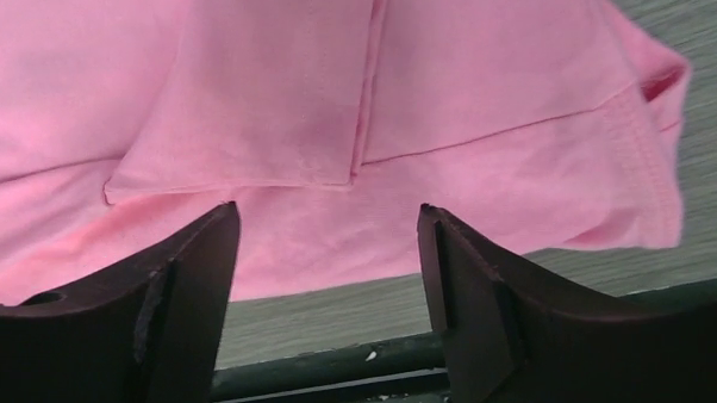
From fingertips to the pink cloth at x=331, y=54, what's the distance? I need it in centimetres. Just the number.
6.4
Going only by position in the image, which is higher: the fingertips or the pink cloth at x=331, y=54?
the pink cloth at x=331, y=54
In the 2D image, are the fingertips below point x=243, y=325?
no
